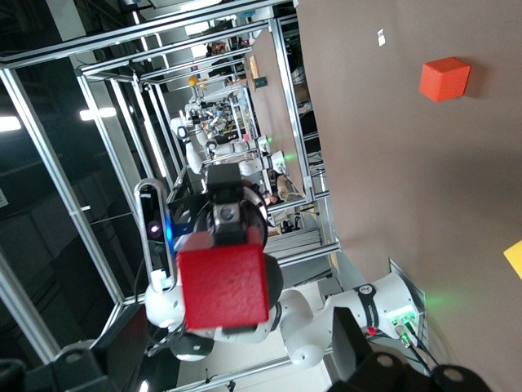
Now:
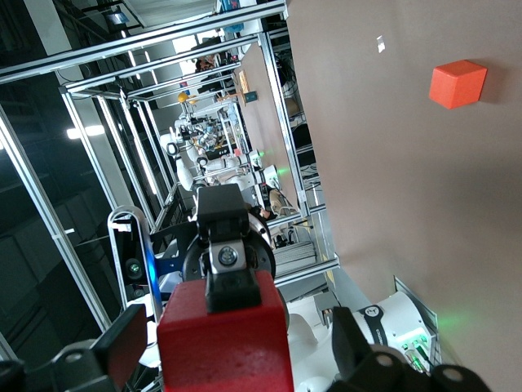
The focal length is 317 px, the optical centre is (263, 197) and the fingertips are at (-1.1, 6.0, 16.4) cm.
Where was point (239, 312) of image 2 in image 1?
[234, 247]
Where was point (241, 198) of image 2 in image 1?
[241, 175]
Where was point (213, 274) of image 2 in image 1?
[216, 225]
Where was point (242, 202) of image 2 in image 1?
[240, 177]
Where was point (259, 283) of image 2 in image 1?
[247, 230]
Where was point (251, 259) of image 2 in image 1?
[244, 217]
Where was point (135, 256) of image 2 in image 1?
[155, 220]
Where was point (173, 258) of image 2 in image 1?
[185, 224]
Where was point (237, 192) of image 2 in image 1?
[237, 168]
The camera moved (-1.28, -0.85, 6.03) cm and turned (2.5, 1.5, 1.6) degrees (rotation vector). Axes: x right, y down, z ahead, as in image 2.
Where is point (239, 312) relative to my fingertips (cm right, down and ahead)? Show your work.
Same point in image 1: (234, 247)
Lens distortion: small
Corrected for the turn = (234, 247) rotated by (-2.5, -1.5, -1.6) degrees = (227, 262)
Shift in y = 262 - 312 = -50 px
Pixels from centre = 262 - 197 = 65 px
Depth = (focal length * move down - pixels from centre * move ahead) / shift = (317 * (-0.85) - 65 * 6.03) / (-50) = (-269.45 - 391.95) / (-50) = -661.4 / (-50) = 13.2 cm
Right of the camera = (x - centre x) * depth / focal length = (239 - 263) * 13.2 / 317 = -1.0 cm
Down from the camera = (y - centre y) * depth / focal length = (312 - 197) * 13.2 / 317 = 4.8 cm
Offset = (right, down, depth) - fingertips = (-1.0, 4.8, 13.2) - (-1.1, 6.0, 16.4) = (0.1, -1.2, -3.2) cm
If I closed now, would that point be between the fingertips? maybe
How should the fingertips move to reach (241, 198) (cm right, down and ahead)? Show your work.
Same point in image 1: (241, 175)
Lens distortion: small
Corrected for the turn = (241, 175) rotated by (-2.5, -1.5, -1.6) degrees = (232, 190)
Shift in x = 232 - 241 = -9 px, too small to triangulate
Estimated depth ~ 20.6 cm
Right of the camera = (x - centre x) * depth / focal length = (241 - 263) * 20.6 / 317 = -1.4 cm
Down from the camera = (y - centre y) * depth / focal length = (198 - 197) * 20.6 / 317 = 0.1 cm
Offset = (right, down, depth) - fingertips = (-1.4, 0.1, 20.6) - (-1.1, 6.0, 16.4) = (-0.3, -5.9, 4.2) cm
If I closed now, would that point be between the fingertips? no
